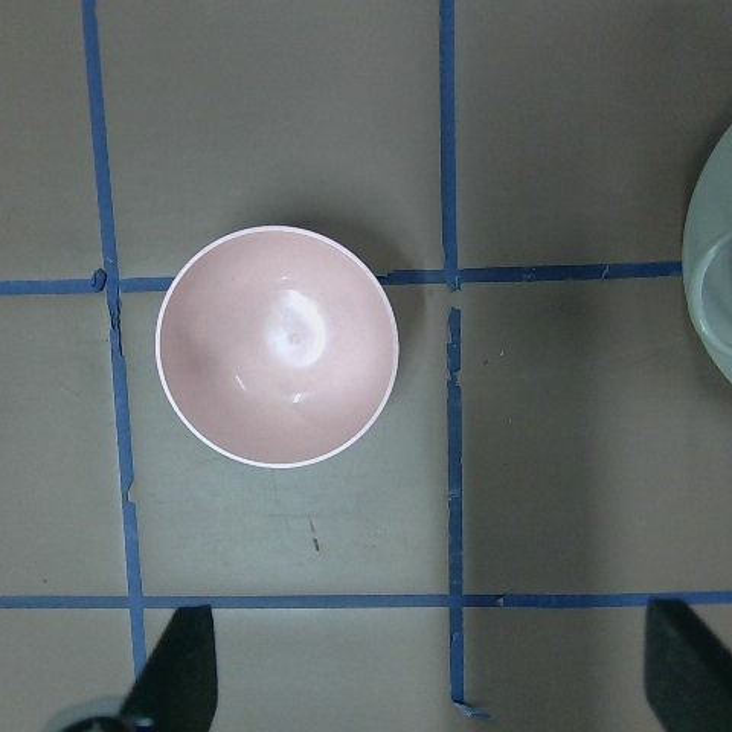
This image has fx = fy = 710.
The z-distance from the camera to the pink bowl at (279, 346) is 489 mm.
For the TCP to aim directly at the pink bowl, the required in-plane correction is 75 mm left and 37 mm up.
